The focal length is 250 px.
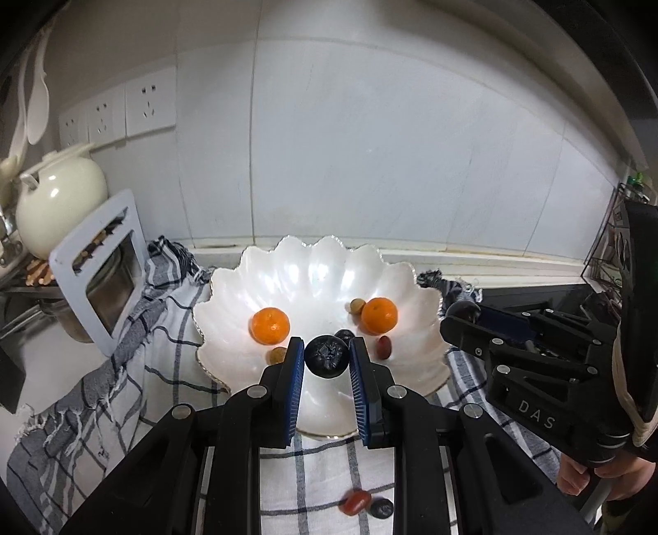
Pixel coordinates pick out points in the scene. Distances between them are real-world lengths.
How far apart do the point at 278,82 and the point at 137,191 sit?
0.867 feet

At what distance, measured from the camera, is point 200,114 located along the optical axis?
0.820ft

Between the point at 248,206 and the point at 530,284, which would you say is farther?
the point at 530,284

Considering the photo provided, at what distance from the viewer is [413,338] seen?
0.960 feet

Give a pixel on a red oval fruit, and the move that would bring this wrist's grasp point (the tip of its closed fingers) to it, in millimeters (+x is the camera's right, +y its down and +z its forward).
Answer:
[383,347], offset (69, 45, 156)

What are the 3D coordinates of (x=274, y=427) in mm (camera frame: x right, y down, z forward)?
(-16, 46, 68)

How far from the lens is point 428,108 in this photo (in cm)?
27.6

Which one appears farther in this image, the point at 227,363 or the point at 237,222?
the point at 237,222

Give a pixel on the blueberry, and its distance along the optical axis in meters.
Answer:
[326,356], 0.117 meters

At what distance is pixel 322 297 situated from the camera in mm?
360

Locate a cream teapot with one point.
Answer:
(58, 198)

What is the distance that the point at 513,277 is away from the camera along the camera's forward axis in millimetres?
476

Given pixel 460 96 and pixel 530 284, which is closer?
pixel 460 96

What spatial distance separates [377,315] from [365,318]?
1.6 cm

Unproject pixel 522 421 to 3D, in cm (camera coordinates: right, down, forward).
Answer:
(8.0, 5.7, 6.7)

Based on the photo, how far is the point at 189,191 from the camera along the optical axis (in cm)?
31.6

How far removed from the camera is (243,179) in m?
0.321

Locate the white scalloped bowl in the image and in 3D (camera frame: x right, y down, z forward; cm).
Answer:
(263, 264), at (-8.4, -2.1, 33.7)

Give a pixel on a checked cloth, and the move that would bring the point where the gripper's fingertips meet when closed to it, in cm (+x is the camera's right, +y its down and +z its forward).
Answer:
(123, 371), offset (-24.3, 7.6, 8.7)

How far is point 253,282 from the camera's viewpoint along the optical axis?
12.72 inches

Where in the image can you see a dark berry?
(381, 508)

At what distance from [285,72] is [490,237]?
46.5 cm

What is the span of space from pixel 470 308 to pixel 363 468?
6.91 inches
